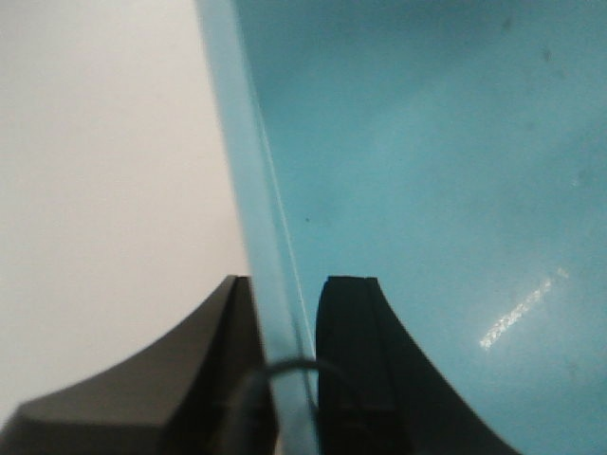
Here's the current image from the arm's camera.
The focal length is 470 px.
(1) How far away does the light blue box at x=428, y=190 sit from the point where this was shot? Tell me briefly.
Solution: Roughly 0.193 m from the viewpoint.
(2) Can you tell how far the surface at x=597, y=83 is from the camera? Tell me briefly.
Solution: Approximately 0.181 m.
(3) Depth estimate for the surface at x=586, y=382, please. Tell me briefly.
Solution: Approximately 0.181 m.
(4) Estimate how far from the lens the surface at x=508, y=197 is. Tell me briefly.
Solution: Maybe 0.191 m.
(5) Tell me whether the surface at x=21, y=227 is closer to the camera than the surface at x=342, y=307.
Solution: No
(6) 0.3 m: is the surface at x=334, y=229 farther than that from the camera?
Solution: No
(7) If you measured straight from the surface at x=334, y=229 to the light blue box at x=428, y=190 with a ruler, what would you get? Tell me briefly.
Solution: I get 0.042 m.
